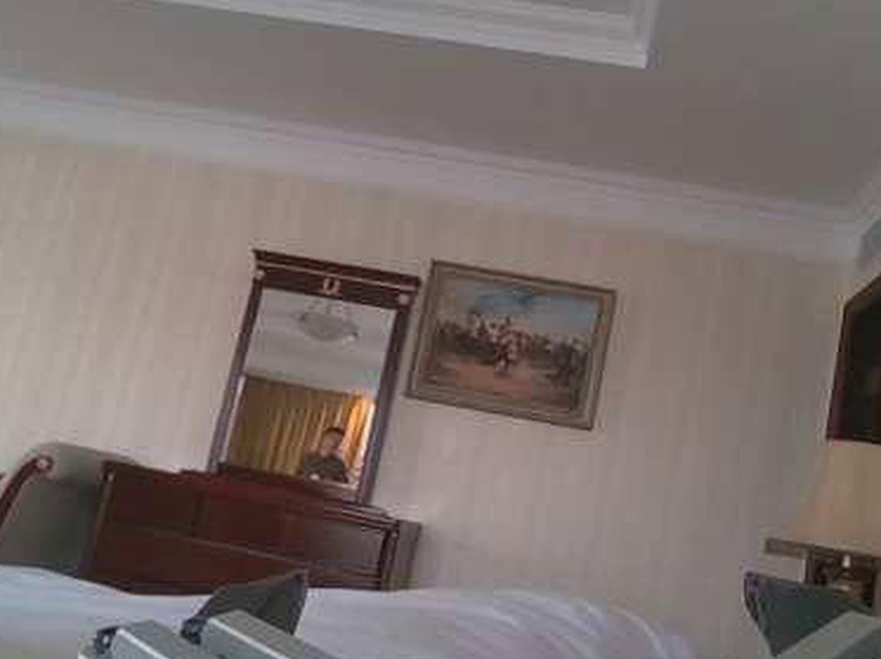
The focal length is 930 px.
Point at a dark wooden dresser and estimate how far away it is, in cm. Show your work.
Pixel: (175, 534)
Endpoints: (99, 525), (412, 553)
Apparent size = sqrt((412 - 99)**2 + (553 - 525)**2) = 314 px
Physical size ~ 118.5 cm
Depth = focal length * physical size / apparent size = 930 * 118.5 / 314 = 351.0 cm
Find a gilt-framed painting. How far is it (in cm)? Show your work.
Pixel: (511, 346)
Endpoints: (418, 327), (604, 360)
Apparent size = sqrt((604 - 418)**2 + (360 - 327)**2) = 189 px
Physical size ~ 79.8 cm
Depth = focal length * physical size / apparent size = 930 * 79.8 / 189 = 392.7 cm
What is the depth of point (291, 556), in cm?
335.7
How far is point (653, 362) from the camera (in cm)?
385.4
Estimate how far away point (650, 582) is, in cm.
369.8
